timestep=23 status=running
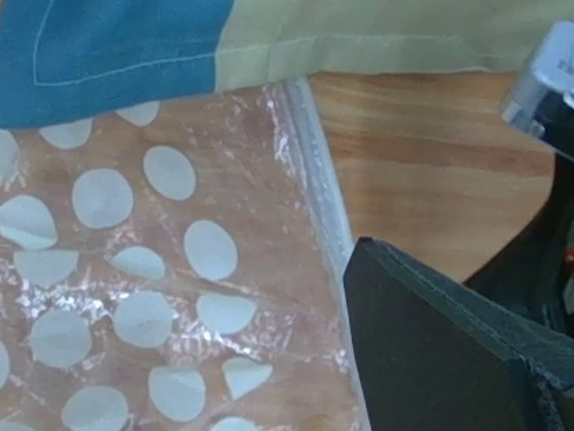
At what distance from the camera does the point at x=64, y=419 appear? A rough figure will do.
About 421 mm
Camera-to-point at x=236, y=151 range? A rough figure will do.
About 470 mm
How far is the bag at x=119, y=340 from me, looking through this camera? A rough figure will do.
About 436 mm
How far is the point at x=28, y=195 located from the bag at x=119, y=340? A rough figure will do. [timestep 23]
About 83 mm
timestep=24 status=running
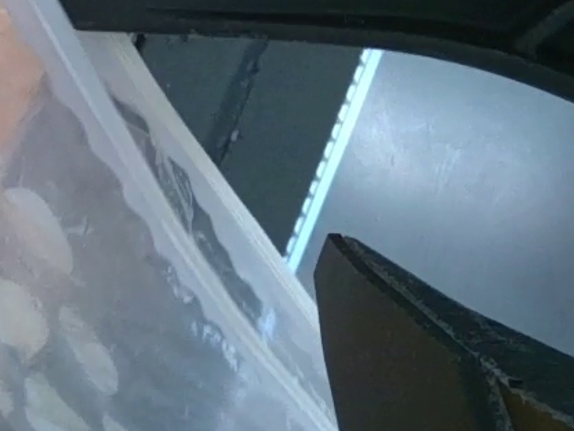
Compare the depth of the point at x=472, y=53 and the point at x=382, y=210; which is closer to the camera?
The point at x=472, y=53
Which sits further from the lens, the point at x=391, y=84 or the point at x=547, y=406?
The point at x=391, y=84
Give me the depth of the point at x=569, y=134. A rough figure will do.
About 587 mm
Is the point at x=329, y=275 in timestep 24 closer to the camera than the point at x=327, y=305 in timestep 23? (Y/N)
Y
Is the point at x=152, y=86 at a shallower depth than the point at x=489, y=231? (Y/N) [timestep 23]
Y
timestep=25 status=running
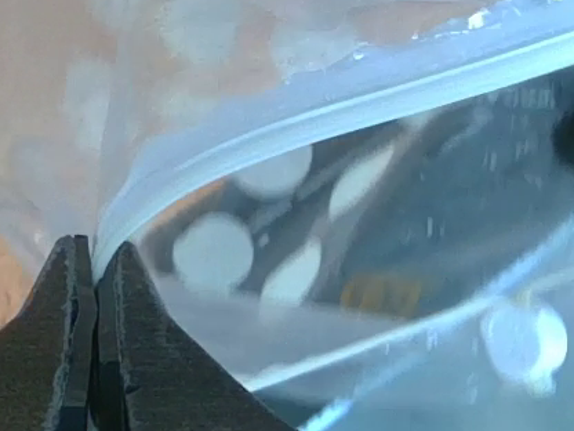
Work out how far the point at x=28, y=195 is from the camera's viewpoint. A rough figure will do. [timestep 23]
About 422 mm
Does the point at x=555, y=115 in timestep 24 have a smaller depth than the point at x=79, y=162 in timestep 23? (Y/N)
N
